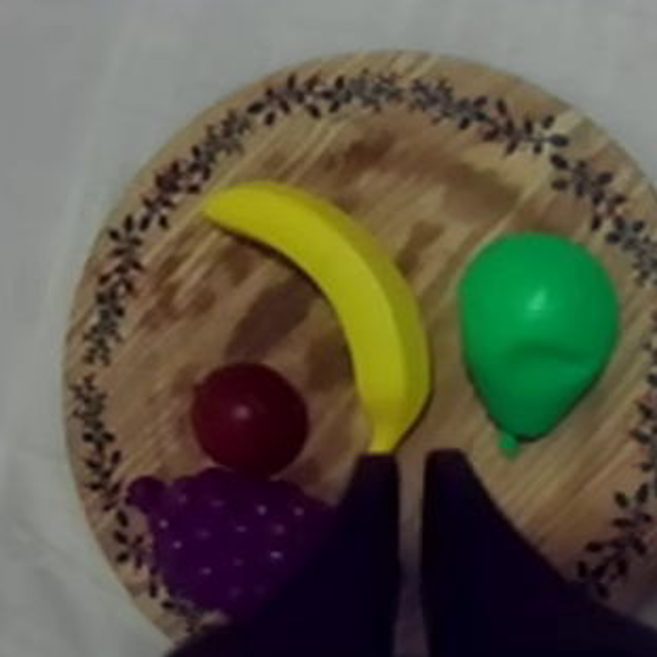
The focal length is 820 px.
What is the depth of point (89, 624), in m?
0.410
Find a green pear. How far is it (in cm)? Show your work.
Location: (535, 330)
Edges: (497, 240), (577, 405)
Apparent size = √((577 - 497)² + (405 - 240)²) = 183 px
Real size ≈ 7.5 cm
Depth = focal length × real size / apparent size = 820 × 7.5 / 183 = 33.6 cm
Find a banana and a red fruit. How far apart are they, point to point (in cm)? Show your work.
Banana: pixel (345, 288), depth ≈ 35.8 cm
Red fruit: pixel (252, 417), depth ≈ 35.7 cm
Gap in the image plane ≈ 7.0 cm
Depth gap = 35.8 - 35.7 = 0.1 cm
Straight-line distance = √(gap in the image plane² + depth gap²) = √(7.0² + 0.1²) = 7.0 cm
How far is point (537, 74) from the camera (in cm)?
38.9
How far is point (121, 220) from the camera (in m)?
0.426
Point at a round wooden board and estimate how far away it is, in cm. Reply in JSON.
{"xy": [377, 138], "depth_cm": 39.9}
